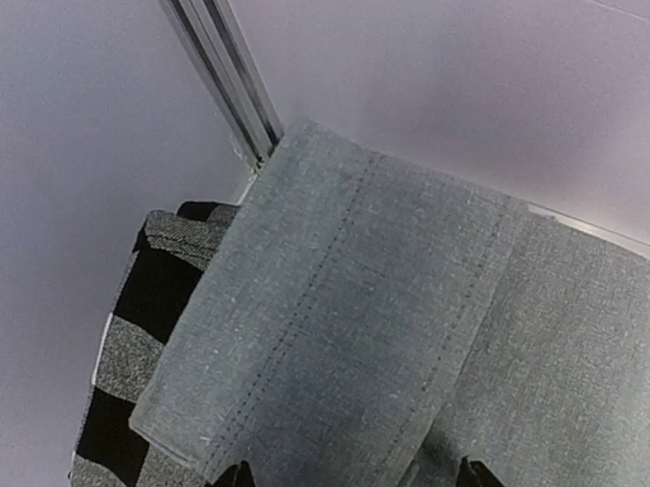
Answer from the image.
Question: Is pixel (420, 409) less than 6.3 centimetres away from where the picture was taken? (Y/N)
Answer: N

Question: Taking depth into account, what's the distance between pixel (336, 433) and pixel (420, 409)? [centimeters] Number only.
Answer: 2.4

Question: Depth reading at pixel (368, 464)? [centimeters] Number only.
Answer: 10.3

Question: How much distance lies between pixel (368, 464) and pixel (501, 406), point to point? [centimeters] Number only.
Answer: 4.7

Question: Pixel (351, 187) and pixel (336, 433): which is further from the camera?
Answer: pixel (351, 187)

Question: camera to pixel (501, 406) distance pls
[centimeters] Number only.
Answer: 11.9

